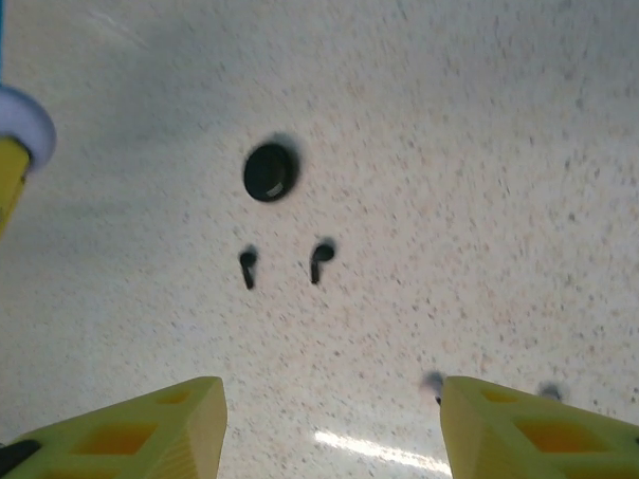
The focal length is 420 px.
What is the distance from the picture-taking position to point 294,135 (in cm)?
33.9

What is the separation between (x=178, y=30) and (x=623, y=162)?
401 mm

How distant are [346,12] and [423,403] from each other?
0.968ft

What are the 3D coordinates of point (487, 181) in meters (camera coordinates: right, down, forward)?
(0.107, -0.037, 0.263)

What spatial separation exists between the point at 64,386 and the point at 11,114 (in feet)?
1.260

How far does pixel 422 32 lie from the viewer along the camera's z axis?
0.950ft

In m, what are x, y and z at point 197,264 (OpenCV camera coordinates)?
(-0.114, 0.024, 0.387)

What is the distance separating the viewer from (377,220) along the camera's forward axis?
30.0 cm

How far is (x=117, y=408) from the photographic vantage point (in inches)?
2.91

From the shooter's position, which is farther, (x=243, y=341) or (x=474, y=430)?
(x=243, y=341)

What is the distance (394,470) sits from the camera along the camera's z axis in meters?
0.283

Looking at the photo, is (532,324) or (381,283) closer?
(532,324)

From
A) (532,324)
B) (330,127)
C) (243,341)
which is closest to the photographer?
(532,324)

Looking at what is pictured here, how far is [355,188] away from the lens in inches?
12.18

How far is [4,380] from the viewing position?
554mm

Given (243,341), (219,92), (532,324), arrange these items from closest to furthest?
(532,324), (243,341), (219,92)

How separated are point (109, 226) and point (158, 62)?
0.598 ft

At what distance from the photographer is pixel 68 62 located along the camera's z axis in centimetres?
51.4

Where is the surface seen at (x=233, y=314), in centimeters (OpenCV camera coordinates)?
(-7.5, 6.5, 36.2)

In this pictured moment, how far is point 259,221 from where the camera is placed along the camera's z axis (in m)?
0.353

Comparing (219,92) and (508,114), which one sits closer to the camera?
(508,114)

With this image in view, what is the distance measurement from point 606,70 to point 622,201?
7.6 centimetres

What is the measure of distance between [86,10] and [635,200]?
59.0 centimetres
